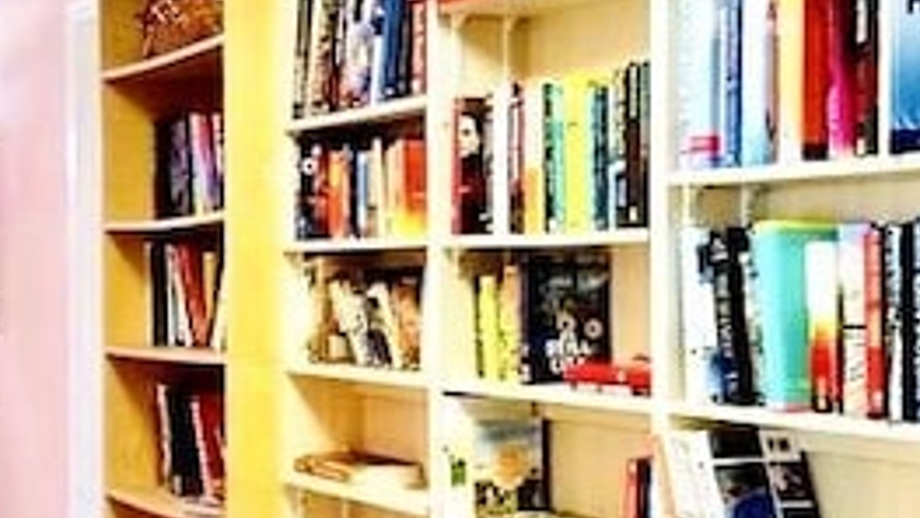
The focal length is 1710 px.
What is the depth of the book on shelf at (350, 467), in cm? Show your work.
Edges: (293, 462), (423, 477)
Physical size ~ 26.8 cm
Size in the image = sqrt((423 - 293)**2 + (477 - 462)**2) = 131 px
Distance = focal length * physical size / size in the image = 1710 * 26.8 / 131 = 349.8 cm
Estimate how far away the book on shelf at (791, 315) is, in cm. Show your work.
Edges: (791, 221), (791, 410)
Physical size ~ 25.4 cm
Size in the image = 410 - 221 = 189 px
Distance = focal length * physical size / size in the image = 1710 * 25.4 / 189 = 229.8 cm
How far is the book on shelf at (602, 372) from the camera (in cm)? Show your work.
Edges: (563, 374), (652, 374)
Physical size ~ 14.3 cm
Size in the image = 652 - 563 = 89 px
Distance = focal length * physical size / size in the image = 1710 * 14.3 / 89 = 274.8 cm
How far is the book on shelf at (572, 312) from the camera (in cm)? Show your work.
Edges: (562, 255), (562, 382)
Physical size ~ 22.0 cm
Size in the image = 382 - 255 = 127 px
Distance = focal length * physical size / size in the image = 1710 * 22.0 / 127 = 296.2 cm
